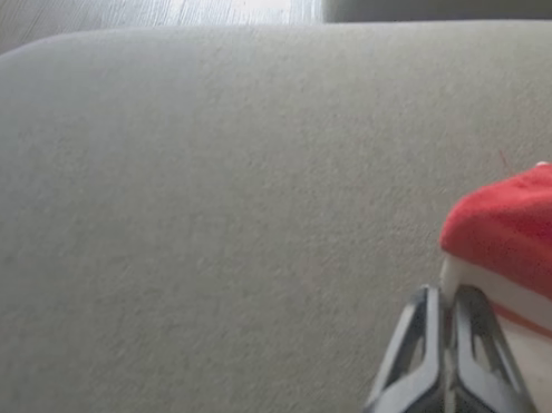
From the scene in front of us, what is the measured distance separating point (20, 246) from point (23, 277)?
0.016m

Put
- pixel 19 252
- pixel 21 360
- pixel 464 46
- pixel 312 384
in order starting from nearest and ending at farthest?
pixel 312 384
pixel 21 360
pixel 19 252
pixel 464 46

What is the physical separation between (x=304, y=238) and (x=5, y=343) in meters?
0.105

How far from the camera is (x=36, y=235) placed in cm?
24.2

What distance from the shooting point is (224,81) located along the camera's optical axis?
0.931ft

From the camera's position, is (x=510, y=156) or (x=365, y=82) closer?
(x=510, y=156)

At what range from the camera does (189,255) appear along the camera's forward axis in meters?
0.218

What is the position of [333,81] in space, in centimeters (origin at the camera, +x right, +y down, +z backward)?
(2.8, -6.0, -27.3)

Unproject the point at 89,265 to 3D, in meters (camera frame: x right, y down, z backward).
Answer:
(-0.065, 0.022, -0.225)

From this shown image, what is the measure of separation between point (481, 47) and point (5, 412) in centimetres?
25.4

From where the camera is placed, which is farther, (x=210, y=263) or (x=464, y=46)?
(x=464, y=46)

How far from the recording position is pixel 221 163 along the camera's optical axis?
0.246 m

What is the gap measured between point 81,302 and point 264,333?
0.067 metres

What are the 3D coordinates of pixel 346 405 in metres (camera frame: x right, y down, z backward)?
(0.021, 0.062, -0.167)

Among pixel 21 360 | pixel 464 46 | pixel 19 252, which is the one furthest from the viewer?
pixel 464 46

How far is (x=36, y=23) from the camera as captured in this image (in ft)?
3.585

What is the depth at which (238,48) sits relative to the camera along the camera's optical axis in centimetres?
30.3

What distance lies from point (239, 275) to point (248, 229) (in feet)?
0.068

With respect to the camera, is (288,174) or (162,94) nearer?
(288,174)

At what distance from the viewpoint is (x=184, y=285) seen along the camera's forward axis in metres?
0.209

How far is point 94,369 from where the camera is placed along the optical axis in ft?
0.642

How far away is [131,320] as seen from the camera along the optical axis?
20.5 cm

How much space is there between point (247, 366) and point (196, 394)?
1.7cm
